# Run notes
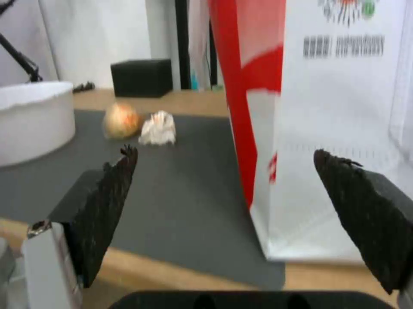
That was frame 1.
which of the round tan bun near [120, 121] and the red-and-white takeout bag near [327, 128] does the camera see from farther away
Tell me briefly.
The round tan bun, by depth.
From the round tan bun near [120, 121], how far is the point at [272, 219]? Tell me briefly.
Estimated: 40.2 cm.
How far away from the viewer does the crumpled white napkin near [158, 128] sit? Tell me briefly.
48.3 cm from the camera.
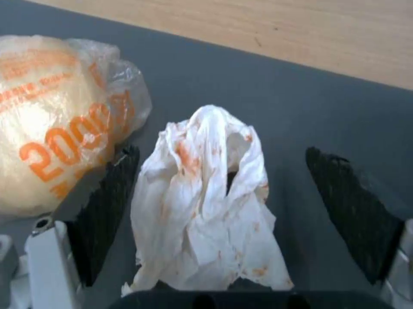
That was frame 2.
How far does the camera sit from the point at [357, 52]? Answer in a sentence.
Its depth is about 23.3 cm.
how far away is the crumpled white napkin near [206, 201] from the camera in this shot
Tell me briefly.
About 10.5 cm from the camera.
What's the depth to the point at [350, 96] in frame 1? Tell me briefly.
Somewhere near 16.8 cm.
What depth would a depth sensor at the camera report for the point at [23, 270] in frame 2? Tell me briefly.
About 6.8 cm from the camera.
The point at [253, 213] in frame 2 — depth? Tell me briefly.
About 11.0 cm from the camera.
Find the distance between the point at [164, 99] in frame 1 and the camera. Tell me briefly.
77.4 cm.
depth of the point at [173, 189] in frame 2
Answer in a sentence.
I'd estimate 10.1 cm.
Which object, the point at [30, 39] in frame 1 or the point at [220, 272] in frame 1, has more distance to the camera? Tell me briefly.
Probably the point at [30, 39] in frame 1.
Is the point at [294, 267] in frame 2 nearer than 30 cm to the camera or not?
Yes
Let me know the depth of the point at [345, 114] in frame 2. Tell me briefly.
Approximately 18.1 cm.
